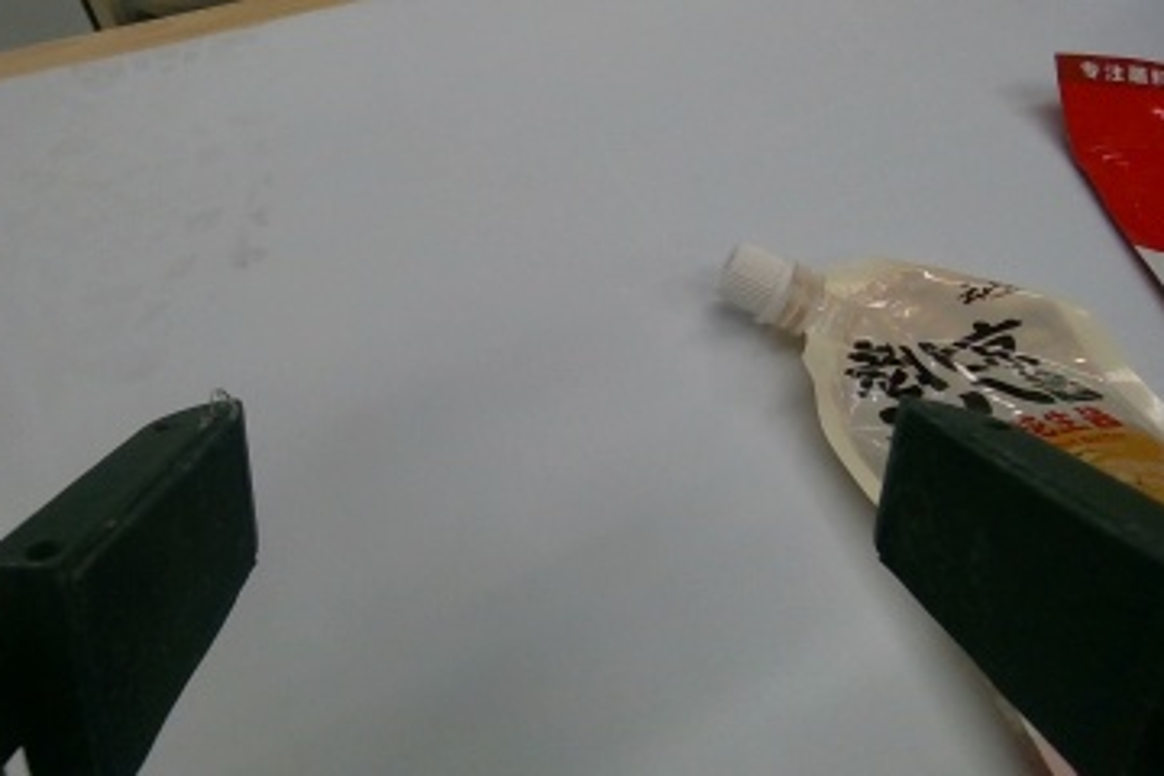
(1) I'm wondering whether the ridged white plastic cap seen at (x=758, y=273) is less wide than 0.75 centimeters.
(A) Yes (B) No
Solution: (B) No
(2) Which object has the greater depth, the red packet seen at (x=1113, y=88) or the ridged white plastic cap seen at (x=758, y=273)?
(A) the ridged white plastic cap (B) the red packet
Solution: (B) the red packet
